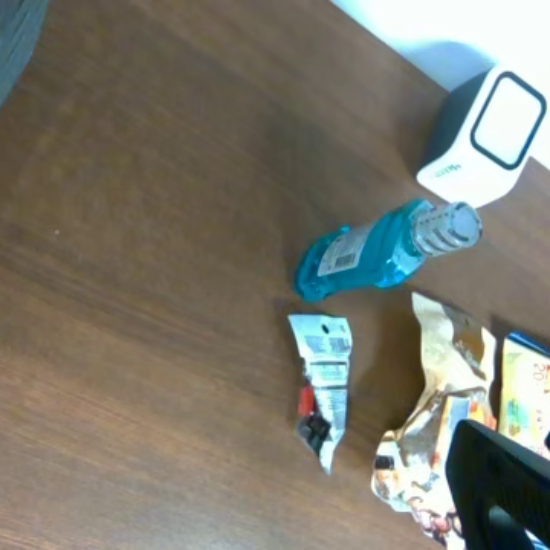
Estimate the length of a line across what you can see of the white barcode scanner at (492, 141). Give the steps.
True size ≈ 9.8 cm
Edge pixels: (439, 119), (528, 156)
Size in the image = √((528 - 439)² + (156 - 119)²) = 96 px
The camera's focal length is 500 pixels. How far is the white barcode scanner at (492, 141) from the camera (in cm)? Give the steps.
Distance from the camera = focal length · true size / size in the image = 500 · 9.8 / 96 = 51.0 cm
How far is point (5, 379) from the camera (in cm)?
36.6
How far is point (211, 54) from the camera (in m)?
0.474
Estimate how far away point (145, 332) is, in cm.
41.1
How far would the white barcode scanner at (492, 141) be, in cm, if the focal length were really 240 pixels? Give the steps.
Distance from the camera = focal length · true size / size in the image = 240 · 9.8 / 96 = 24.5 cm
